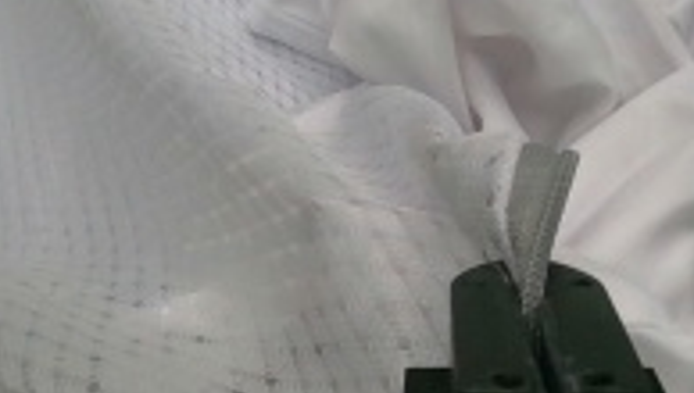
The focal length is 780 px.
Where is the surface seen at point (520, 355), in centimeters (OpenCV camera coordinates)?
(1.9, 1.7, 8.2)

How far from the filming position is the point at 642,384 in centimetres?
7.2

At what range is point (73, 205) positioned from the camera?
0.22 meters

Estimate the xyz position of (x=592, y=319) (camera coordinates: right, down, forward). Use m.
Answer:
(0.028, 0.014, 0.086)

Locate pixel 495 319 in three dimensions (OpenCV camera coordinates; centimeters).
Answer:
(1.8, 1.5, 9.0)

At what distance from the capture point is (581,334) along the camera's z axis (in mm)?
83

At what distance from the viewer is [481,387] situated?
7.6 centimetres

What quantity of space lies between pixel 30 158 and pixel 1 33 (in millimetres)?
66

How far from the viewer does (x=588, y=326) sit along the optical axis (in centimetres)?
8.4

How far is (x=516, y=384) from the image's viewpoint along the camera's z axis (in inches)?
3.05

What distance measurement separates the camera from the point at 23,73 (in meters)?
0.26

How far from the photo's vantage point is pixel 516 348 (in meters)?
0.08

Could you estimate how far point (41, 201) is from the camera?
0.23 meters
